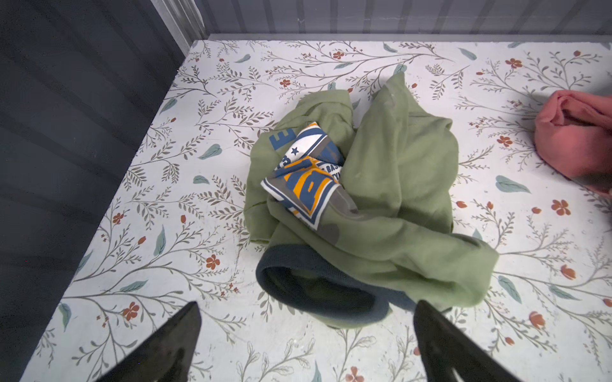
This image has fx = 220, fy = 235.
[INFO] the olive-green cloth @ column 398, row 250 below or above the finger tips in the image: above
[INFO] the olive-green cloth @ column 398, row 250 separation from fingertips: 7.2 cm
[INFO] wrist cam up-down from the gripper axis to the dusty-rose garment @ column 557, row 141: up: 3.5 cm
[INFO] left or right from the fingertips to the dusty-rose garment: right
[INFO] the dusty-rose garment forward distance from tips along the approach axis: 14.0 cm
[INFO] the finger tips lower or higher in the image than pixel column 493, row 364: higher
